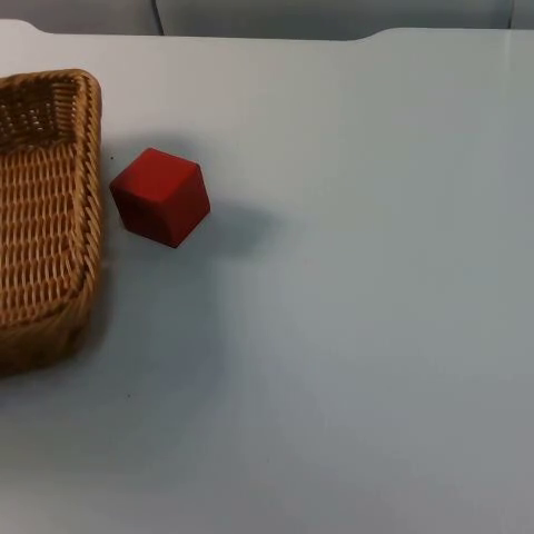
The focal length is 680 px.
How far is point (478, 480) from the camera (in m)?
0.399
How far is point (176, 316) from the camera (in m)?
0.487
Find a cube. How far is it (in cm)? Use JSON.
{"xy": [160, 196], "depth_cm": 50.3}
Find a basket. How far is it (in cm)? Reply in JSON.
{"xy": [51, 201], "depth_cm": 54.9}
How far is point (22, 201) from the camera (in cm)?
55.0
